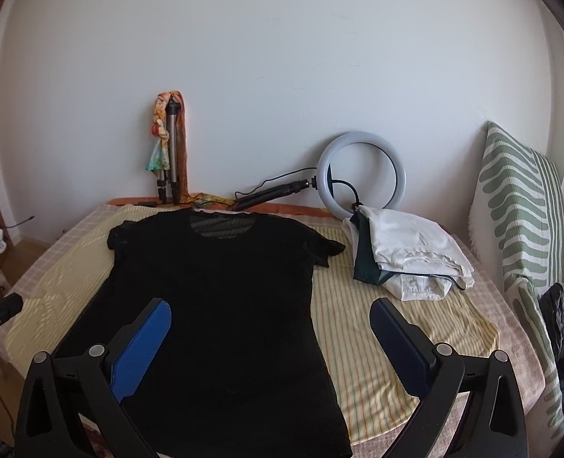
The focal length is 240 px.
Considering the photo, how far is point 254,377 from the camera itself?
248 millimetres

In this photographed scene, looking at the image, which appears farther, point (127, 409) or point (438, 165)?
point (438, 165)

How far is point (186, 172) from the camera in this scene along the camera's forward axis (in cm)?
64.7

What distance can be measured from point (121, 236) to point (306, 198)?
0.51m

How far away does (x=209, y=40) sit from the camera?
0.45 meters

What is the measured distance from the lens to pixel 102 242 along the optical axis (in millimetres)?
457

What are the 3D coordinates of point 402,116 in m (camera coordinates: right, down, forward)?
(0.333, -0.309, 0.539)

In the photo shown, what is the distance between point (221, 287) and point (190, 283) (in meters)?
0.06

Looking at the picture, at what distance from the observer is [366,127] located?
56.6 centimetres

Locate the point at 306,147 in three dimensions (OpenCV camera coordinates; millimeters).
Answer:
(67, -218, 605)

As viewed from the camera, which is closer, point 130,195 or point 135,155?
point 135,155

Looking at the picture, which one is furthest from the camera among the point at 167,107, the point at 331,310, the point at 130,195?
the point at 130,195

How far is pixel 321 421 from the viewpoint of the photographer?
197 millimetres

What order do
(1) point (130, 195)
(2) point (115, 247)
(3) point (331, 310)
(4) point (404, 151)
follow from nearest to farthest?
(3) point (331, 310) → (2) point (115, 247) → (4) point (404, 151) → (1) point (130, 195)

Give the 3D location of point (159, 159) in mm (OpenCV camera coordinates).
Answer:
(-332, -192, 568)

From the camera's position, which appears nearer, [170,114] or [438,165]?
[170,114]

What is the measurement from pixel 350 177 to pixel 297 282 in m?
0.37

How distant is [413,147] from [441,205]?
23.6 centimetres

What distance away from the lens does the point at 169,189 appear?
0.64m

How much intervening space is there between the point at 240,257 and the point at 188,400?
281mm

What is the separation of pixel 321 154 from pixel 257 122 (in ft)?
0.62

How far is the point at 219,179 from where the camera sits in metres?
0.66

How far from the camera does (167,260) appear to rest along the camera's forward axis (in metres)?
0.42
